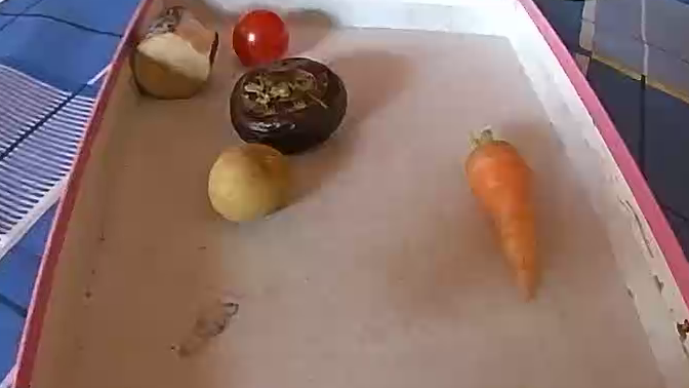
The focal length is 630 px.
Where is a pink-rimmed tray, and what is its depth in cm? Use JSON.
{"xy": [649, 208], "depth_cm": 19.9}
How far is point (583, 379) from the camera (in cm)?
18.1
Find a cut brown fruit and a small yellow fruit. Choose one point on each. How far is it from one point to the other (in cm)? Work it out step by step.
Cut brown fruit: pixel (174, 53), depth ≈ 22.9 cm
Small yellow fruit: pixel (248, 182), depth ≈ 19.1 cm
Difference across the image ≈ 6.9 cm
Depth difference = 22.9 - 19.1 = 3.8 cm
Distance = sqrt(difference across the image^2 + depth difference^2) = sqrt(6.9^2 + 3.8^2) = 7.9 cm
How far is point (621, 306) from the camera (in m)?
0.202
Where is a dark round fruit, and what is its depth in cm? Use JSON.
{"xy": [289, 105], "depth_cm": 21.9}
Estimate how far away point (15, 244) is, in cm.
18.6
